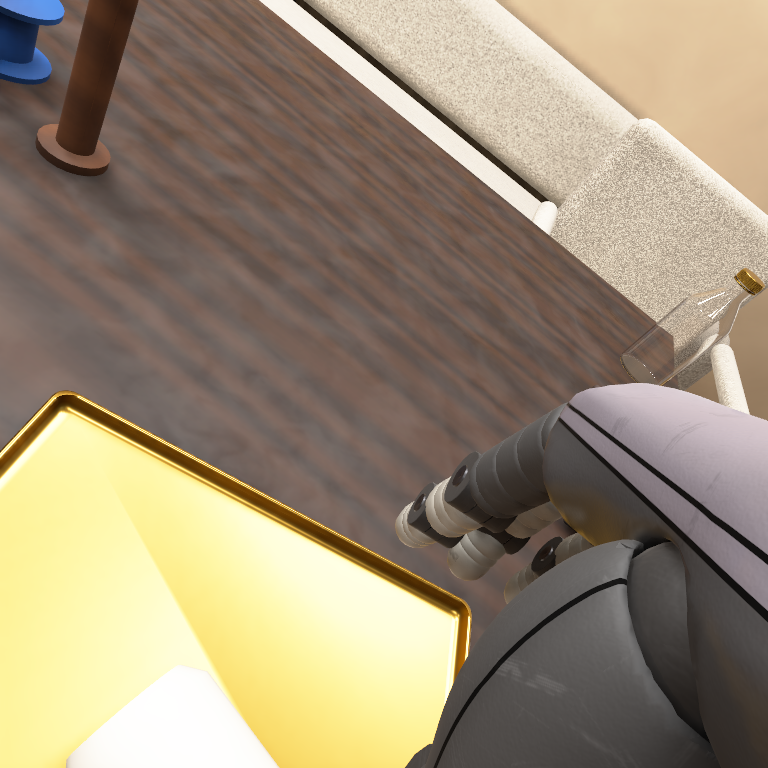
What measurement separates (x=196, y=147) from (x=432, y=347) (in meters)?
0.314

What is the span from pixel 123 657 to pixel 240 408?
7.31 inches

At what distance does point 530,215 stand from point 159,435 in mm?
2118

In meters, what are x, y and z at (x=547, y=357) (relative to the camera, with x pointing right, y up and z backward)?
(0.199, 0.032, -0.761)

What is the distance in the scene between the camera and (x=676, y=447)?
3.25 inches

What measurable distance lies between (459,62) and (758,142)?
1.121m

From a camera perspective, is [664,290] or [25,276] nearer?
[25,276]

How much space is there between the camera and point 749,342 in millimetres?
2617

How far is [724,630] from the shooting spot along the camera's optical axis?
0.187 feet

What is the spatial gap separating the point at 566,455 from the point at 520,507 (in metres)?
0.043

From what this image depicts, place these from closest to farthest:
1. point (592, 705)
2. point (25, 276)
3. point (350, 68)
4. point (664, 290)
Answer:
point (592, 705)
point (25, 276)
point (664, 290)
point (350, 68)

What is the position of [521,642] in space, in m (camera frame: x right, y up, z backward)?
(0.017, -0.031, -0.076)

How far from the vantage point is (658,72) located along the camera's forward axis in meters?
2.243

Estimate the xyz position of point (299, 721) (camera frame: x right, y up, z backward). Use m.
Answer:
(-0.044, -0.178, -0.328)

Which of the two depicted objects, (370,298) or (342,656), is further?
(370,298)

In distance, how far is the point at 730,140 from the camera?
2.276 meters

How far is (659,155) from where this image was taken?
5.497 feet

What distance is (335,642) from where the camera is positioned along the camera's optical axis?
1.207 feet

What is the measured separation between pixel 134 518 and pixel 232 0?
89.6 cm

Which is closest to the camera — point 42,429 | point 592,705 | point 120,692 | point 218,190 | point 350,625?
point 592,705

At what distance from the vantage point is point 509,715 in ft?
0.240

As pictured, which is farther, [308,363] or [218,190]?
[218,190]

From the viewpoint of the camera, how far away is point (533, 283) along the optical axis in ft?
2.901
